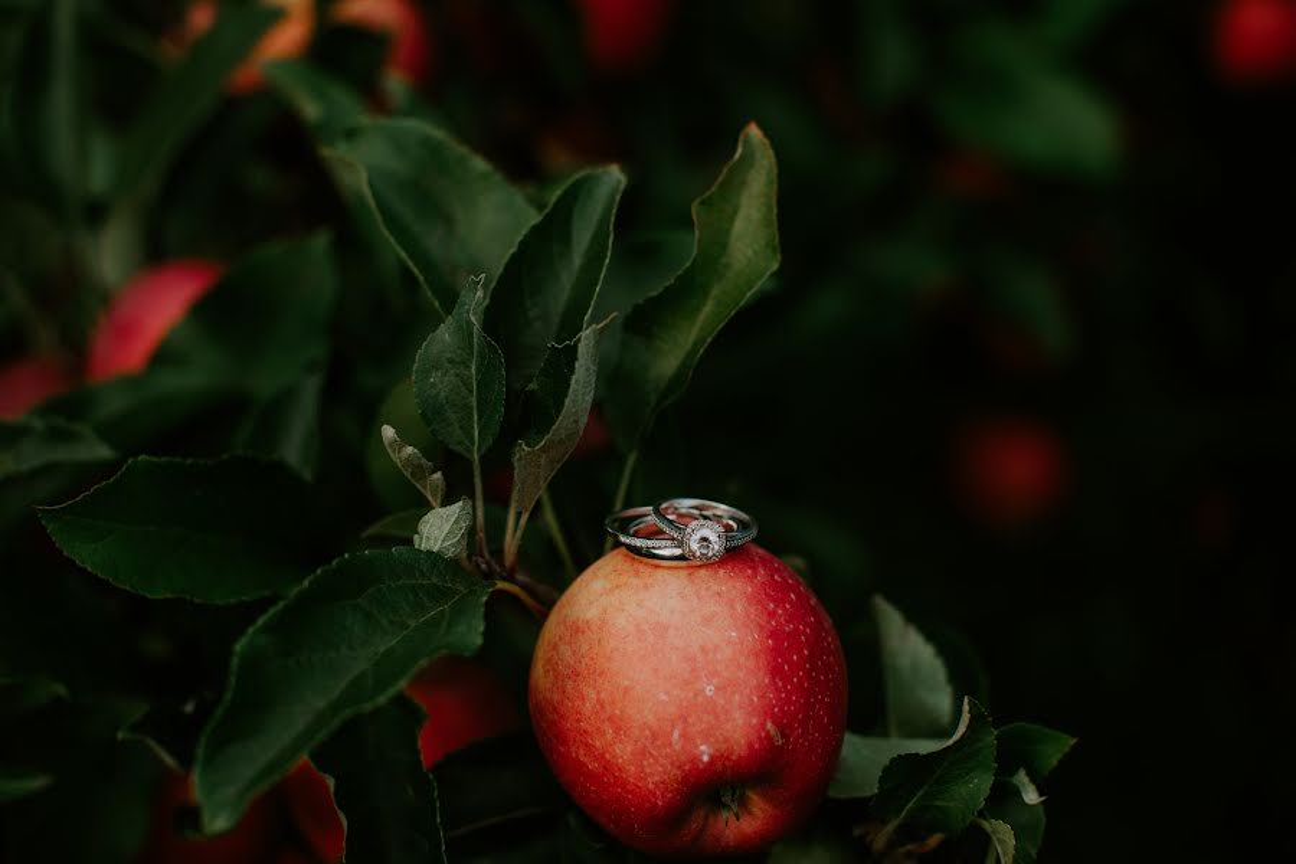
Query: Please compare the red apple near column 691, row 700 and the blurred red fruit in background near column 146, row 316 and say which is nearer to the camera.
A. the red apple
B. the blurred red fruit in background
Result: A
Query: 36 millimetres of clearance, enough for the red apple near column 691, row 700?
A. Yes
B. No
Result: B
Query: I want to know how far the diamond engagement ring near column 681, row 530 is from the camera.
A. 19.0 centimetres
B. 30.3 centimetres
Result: B
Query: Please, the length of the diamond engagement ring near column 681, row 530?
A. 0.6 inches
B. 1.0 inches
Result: B
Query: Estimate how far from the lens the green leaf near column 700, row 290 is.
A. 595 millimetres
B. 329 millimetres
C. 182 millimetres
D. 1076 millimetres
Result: B
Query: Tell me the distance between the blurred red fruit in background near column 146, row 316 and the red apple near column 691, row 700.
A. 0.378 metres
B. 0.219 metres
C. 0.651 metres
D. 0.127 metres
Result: B
